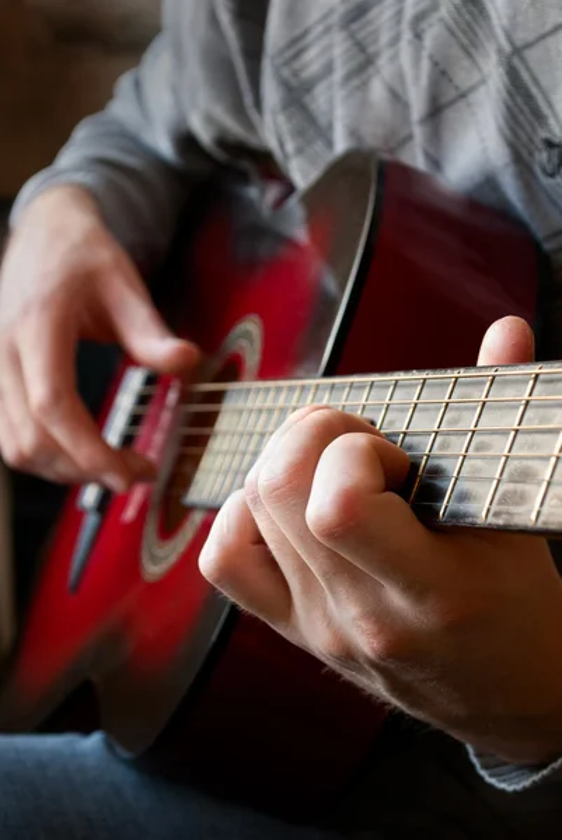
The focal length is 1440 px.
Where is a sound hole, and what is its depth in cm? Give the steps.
Pixel: (194, 445)
Endpoints: (164, 527), (229, 360)
Apparent size = √((229 − 164)² + (527 − 360)²) = 179 px
True size ≈ 9.3 cm
Distance = focal length × true size / apparent size = 1440 × 9.3 / 179 = 74.8 cm
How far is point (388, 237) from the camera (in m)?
0.66
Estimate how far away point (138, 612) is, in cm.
73.9
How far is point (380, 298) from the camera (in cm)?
65.6
